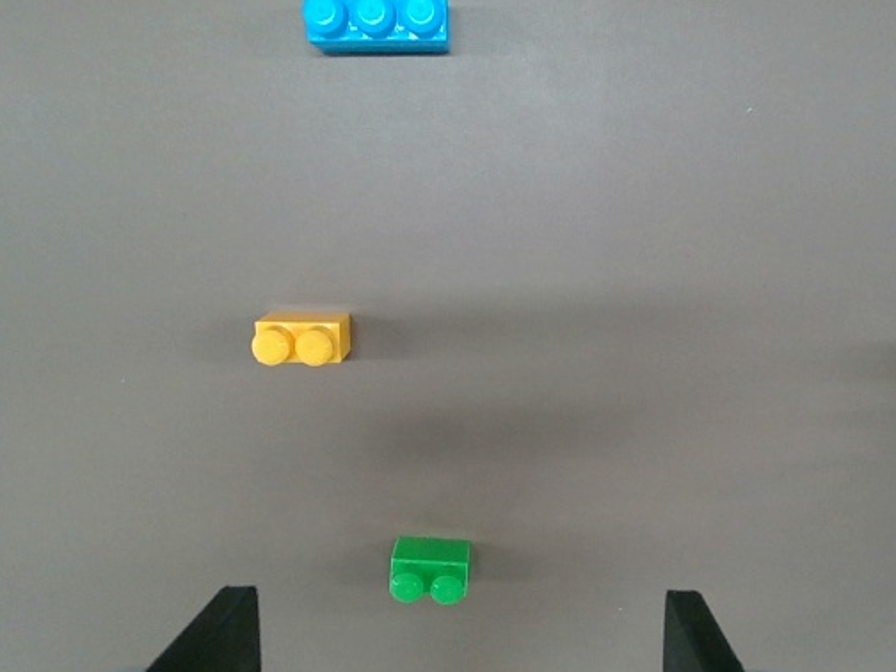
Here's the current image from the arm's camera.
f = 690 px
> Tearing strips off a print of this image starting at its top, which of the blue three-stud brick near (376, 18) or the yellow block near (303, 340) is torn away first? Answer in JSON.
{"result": "the blue three-stud brick"}
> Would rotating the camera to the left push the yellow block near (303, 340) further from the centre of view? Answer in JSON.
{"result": "no"}
